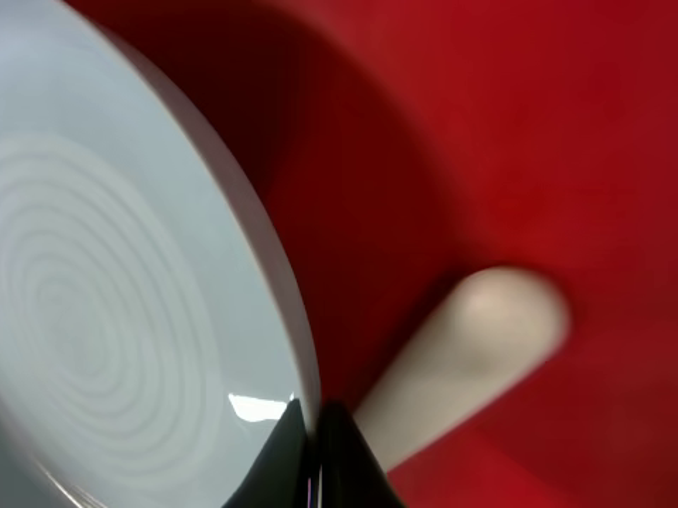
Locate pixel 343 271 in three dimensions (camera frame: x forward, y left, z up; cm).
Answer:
(10.6, -0.1, -0.4)

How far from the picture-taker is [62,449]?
0.535 ft

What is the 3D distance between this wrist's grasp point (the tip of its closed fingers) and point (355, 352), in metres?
0.022

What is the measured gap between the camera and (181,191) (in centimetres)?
10.2

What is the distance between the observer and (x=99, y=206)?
0.116 m

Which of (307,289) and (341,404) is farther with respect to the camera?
(307,289)

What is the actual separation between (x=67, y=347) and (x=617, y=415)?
15.2 cm

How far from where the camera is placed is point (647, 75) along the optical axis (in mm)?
75

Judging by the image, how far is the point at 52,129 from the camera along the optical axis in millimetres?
113

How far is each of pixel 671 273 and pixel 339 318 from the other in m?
0.066

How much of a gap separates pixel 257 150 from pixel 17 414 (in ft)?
0.490

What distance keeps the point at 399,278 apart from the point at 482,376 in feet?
0.088

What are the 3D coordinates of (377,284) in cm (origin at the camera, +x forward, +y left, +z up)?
(10.4, -0.9, -0.7)

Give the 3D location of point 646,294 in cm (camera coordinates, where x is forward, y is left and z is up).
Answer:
(8.6, -5.6, -0.7)

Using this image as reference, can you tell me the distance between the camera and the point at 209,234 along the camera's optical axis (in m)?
0.103

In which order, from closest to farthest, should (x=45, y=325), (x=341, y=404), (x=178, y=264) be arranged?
(x=341, y=404)
(x=178, y=264)
(x=45, y=325)

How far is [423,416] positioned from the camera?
0.352ft

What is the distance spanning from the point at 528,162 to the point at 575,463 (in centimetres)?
6.7

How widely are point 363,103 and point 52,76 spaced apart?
0.077 meters

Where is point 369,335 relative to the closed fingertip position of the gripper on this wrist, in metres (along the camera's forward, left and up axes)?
(0.014, -0.012, 0.015)

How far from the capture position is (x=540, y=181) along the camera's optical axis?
8.5 cm

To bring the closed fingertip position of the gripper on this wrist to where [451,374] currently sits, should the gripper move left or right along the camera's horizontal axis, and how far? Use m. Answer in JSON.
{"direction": "right", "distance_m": 0.030}

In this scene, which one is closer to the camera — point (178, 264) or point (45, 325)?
point (178, 264)

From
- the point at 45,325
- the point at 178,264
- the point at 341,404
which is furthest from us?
the point at 45,325

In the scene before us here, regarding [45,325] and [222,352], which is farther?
[45,325]

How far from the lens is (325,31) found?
0.089 meters

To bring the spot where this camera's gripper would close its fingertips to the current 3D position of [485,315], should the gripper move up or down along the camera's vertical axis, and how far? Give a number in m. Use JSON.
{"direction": "up", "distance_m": 0.022}
